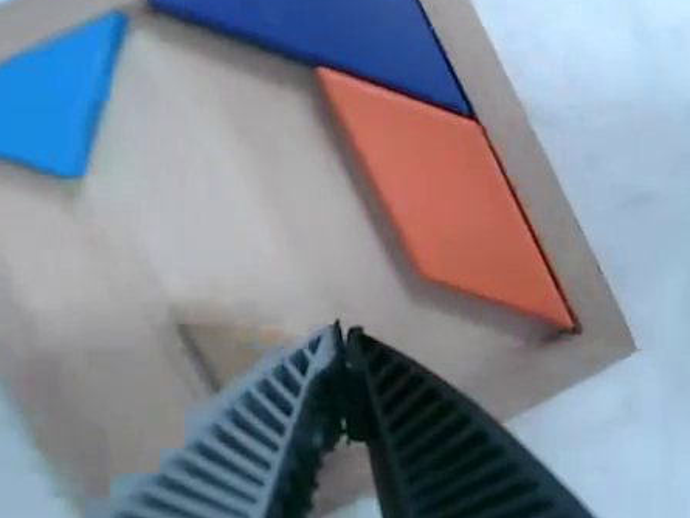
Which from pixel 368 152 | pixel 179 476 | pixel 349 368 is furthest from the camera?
pixel 368 152

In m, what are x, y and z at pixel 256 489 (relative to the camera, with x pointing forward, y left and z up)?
(0.090, 0.011, -0.029)

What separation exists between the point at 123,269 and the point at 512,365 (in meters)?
0.09

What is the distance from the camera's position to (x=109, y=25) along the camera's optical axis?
0.14 meters

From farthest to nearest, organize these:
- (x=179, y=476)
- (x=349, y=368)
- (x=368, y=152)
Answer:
(x=368, y=152) > (x=349, y=368) > (x=179, y=476)

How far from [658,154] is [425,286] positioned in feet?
0.20

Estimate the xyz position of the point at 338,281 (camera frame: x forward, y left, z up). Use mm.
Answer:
(152, 1, -5)

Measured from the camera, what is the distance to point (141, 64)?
144 mm

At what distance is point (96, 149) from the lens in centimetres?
14.7

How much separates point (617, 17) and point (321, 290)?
0.288ft

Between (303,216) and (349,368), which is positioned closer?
(349,368)

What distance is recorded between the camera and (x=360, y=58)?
5.43 inches

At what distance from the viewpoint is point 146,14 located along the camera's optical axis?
14.3 centimetres

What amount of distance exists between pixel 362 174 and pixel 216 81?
0.04 metres

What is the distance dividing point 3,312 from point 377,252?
7.8 cm

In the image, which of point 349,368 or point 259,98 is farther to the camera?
point 259,98

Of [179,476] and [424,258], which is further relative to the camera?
[424,258]

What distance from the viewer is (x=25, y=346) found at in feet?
0.49

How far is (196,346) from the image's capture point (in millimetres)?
153

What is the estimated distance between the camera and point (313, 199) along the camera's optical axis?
150 mm

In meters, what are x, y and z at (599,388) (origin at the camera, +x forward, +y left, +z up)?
(0.159, -0.058, -0.030)

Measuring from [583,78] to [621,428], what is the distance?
0.263 ft

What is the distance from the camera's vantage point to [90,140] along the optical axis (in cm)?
14.2
